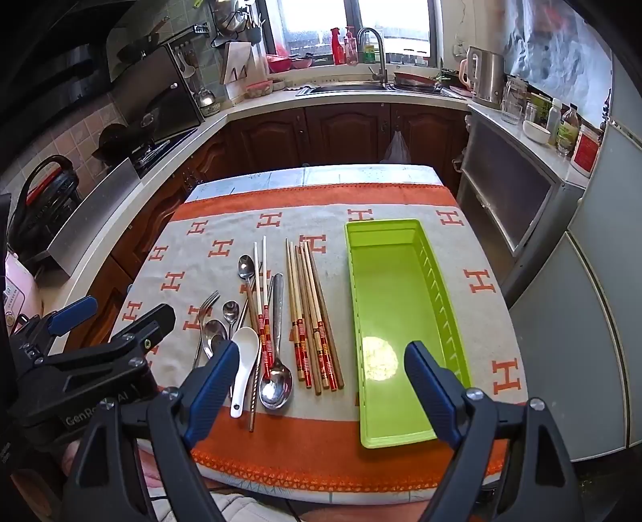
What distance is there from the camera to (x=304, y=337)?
11.84 inches

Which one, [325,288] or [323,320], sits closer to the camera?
[323,320]

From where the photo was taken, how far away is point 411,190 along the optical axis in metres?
0.477

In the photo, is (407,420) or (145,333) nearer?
(145,333)

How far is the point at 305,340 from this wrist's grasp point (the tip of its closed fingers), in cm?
17.6

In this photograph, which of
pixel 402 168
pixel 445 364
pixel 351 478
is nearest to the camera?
pixel 351 478

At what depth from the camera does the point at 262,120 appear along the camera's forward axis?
0.895 metres

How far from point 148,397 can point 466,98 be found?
1.404 m

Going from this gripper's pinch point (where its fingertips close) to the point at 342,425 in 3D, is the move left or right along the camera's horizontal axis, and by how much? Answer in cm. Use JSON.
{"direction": "right", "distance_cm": 2.2}

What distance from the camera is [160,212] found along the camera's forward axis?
1.914 feet

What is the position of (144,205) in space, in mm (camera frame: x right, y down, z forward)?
(-471, -191, 508)

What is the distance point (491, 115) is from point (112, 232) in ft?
4.144

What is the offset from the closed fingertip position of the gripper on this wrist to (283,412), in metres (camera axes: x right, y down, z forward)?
(-0.045, 0.117, 0.118)

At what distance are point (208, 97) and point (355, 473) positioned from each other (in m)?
1.413

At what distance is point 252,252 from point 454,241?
0.351 m

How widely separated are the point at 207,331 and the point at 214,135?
858 millimetres

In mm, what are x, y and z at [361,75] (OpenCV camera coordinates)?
(235, -1176, 1064)

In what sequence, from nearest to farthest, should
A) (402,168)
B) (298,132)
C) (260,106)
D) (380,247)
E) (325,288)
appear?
(325,288)
(380,247)
(402,168)
(260,106)
(298,132)

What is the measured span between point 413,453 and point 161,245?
23.44 inches

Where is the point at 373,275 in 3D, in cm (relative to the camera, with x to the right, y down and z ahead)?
(7.5, -0.2, 34.9)

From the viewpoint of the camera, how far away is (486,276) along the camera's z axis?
32.4 cm

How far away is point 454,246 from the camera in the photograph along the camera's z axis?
36.9cm

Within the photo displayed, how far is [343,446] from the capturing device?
0.709 ft

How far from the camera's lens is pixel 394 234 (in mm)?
369

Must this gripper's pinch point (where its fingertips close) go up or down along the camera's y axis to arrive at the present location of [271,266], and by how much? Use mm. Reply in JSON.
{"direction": "up", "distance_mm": 54}

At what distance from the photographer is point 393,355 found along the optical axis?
0.894ft

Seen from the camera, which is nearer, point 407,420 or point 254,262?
point 407,420
